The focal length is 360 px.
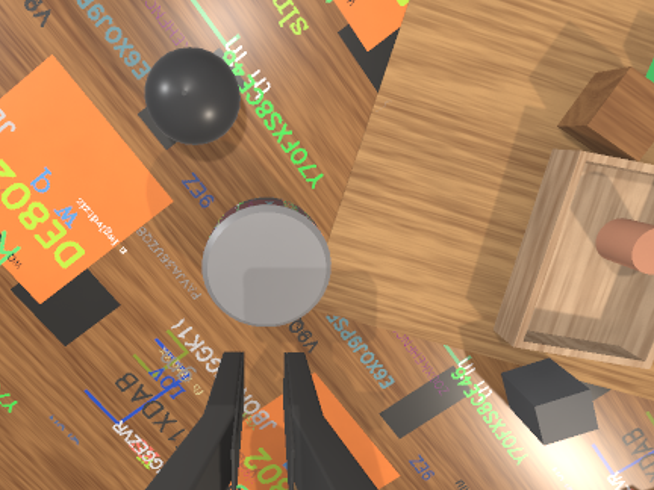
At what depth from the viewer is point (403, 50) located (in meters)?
0.242

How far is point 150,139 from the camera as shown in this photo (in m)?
0.227

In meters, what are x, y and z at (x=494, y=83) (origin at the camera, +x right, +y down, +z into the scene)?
(0.112, -0.113, 0.261)

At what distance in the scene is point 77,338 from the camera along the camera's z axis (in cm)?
26.1

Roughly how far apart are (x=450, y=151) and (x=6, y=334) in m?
0.357

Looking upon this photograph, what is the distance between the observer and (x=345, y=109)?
0.247 metres

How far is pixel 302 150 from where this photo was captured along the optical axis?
25.0 centimetres

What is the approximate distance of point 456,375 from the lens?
33.0 centimetres

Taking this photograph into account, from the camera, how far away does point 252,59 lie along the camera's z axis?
225mm

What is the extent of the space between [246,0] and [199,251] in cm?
17.5

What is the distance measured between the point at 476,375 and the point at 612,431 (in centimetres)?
13.3

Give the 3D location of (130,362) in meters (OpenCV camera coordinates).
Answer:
(-0.155, 0.091, 0.275)

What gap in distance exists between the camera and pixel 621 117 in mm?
259

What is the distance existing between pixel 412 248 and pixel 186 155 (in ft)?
0.587

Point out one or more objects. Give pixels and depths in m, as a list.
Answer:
- can (265, 262): 0.233 m
- block (550, 401): 0.303 m
- tray (592, 285): 0.321 m
- ball (193, 96): 0.175 m
- cylinder (638, 245): 0.284 m
